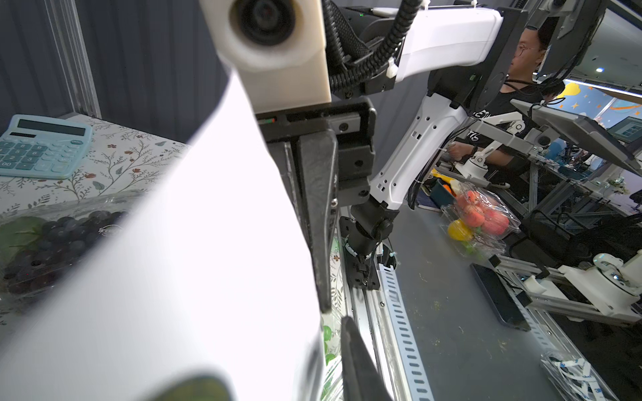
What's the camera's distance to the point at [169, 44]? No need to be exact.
0.57 meters
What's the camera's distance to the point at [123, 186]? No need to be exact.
0.46 meters
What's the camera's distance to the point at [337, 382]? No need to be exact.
0.28 meters
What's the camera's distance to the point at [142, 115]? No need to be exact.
0.66 meters
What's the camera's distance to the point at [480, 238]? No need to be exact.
0.65 meters
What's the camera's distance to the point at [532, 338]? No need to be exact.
0.51 meters
